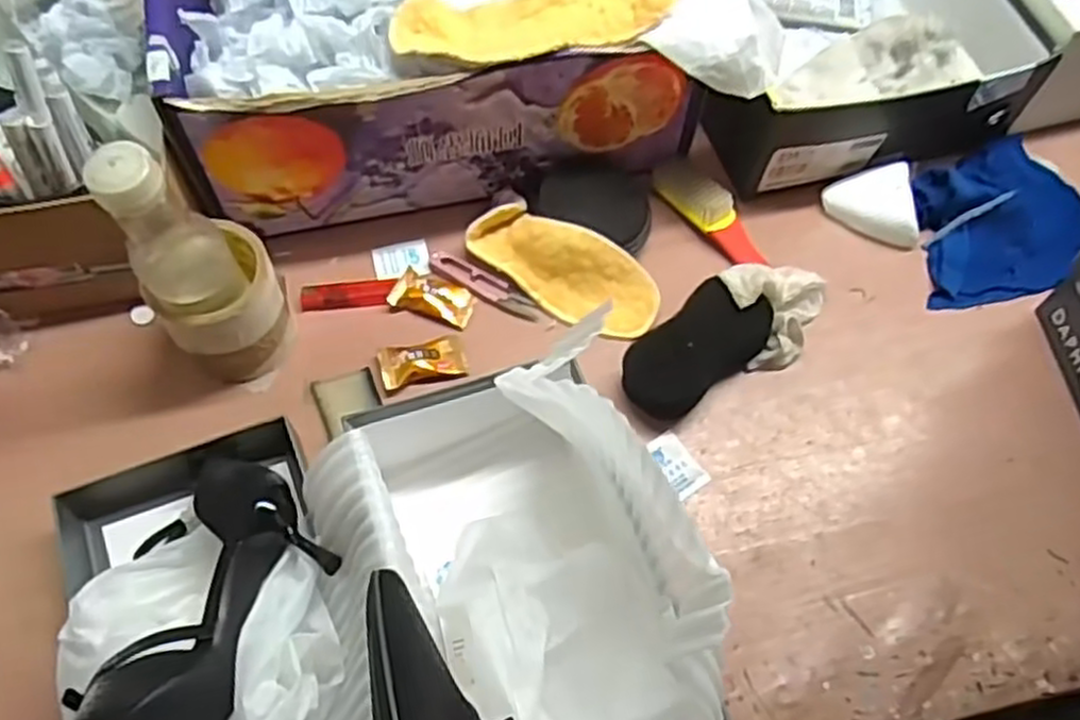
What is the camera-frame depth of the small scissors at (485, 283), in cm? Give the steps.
Edges: (430, 255), (540, 316)
Actual size across the line of sight ≈ 10.3 cm
Size in the image = √((540 − 430)² + (316 − 255)²) = 126 px
Focal length ≈ 800 px
Distance from the camera = focal length × actual size / size in the image = 800 × 10.3 / 126 = 65.4 cm
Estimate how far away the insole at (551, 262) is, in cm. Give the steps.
Edges: (471, 223), (657, 317)
Actual size across the line of sight ≈ 16.7 cm
Size in the image = √((657 − 471)² + (317 − 223)²) = 208 px
Distance from the camera = focal length × actual size / size in the image = 800 × 16.7 / 208 = 64.2 cm
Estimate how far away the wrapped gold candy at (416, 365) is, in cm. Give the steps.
Edges: (377, 376), (463, 354)
Actual size across the line of sight ≈ 6.8 cm
Size in the image = √((463 − 377)² + (376 − 354)²) = 89 px
Distance from the camera = focal length × actual size / size in the image = 800 × 6.8 / 89 = 61.1 cm
